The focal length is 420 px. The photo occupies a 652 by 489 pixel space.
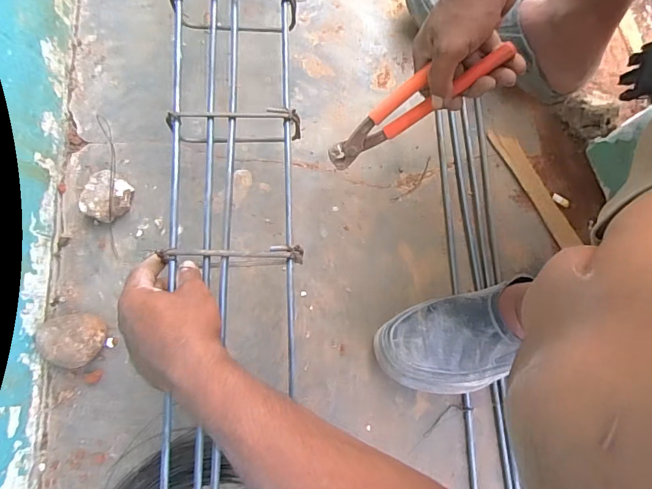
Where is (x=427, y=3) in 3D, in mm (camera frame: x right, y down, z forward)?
(141, -333, 586)

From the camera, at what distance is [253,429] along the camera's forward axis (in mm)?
295

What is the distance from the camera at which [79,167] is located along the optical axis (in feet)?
1.914

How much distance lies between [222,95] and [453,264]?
0.412m

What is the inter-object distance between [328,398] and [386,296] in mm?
153

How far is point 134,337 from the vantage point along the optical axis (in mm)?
373

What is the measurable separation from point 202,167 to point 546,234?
495mm

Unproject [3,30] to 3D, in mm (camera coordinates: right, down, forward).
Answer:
(-365, -242, 479)

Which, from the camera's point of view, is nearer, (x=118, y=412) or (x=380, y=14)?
(x=118, y=412)

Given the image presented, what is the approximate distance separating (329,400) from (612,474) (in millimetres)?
454

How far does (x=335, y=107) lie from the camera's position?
61.8cm

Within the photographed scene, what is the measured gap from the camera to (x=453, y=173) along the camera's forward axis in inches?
23.88

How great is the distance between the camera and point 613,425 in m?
0.124

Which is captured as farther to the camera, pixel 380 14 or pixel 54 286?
pixel 380 14

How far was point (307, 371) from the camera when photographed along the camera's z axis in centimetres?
55.5

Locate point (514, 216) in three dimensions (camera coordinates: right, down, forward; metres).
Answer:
(0.268, -0.040, 0.601)

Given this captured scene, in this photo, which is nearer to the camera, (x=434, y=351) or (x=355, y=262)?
(x=434, y=351)

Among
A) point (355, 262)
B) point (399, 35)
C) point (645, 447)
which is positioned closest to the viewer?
point (645, 447)

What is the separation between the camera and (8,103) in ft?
1.618

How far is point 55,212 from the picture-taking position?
0.559 m

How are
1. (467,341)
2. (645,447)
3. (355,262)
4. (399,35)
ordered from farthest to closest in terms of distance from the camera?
(399,35) > (355,262) > (467,341) > (645,447)

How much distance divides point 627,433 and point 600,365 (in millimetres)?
25

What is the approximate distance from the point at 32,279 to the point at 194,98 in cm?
32.3
